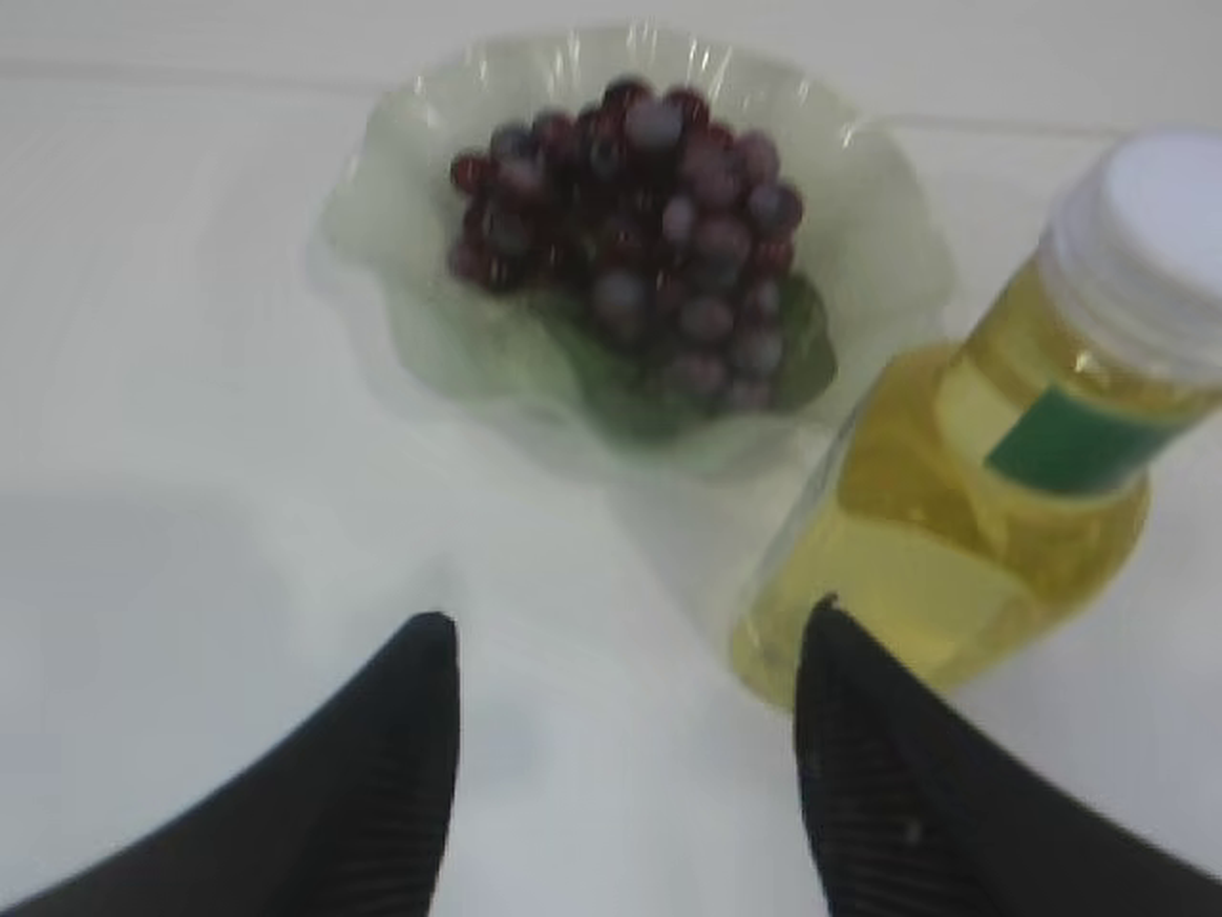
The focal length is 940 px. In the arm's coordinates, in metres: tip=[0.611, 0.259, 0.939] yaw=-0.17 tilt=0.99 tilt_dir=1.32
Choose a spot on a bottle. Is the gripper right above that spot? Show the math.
Bottle: at (955, 553)
Going straight down, the gripper lands at: (549, 905)
Offset right in the image: about 0.072 m
Offset up in the image: about 0.046 m
Image right, in the arm's axes = (cos(yaw), sin(yaw)) = (cos(-0.17), sin(-0.17)) = (0.986, -0.169)
Image up, in the arm's axes = (-sin(yaw), cos(yaw)) = (0.169, 0.986)
Move = offset right * image right + offset up * image up = 0.072 * (0.986, -0.169) + 0.046 * (0.169, 0.986) = (0.079, 0.033) m
New position = tip + move = (0.611, 0.259) + (0.079, 0.033) = (0.690, 0.292) m
Distance to move = sqrt(0.079^2 + 0.033^2) = 0.086 m
Lined up (within 0.02 m)? 0.086 >= 0.02, so no
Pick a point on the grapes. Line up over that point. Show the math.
Grapes: at (652, 230)
Going straight down, the gripper lands at: (549, 905)
Offset right in the image: about 0.022 m
Offset up in the image: about 0.193 m
Image right, in the arm's axes = (cos(yaw), sin(yaw)) = (cos(-0.17), sin(-0.17)) = (0.986, -0.169)
Image up, in the arm's axes = (-sin(yaw), cos(yaw)) = (0.169, 0.986)
Move = offset right * image right + offset up * image up = 0.022 * (0.986, -0.169) + 0.193 * (0.169, 0.986) = (0.054, 0.187) m
New position = tip + move = (0.611, 0.259) + (0.054, 0.187) = (0.665, 0.446) m
Distance to move = sqrt(0.054^2 + 0.187^2) = 0.195 m
Lined up already (within 0.02 m)? 0.195 >= 0.02, so no
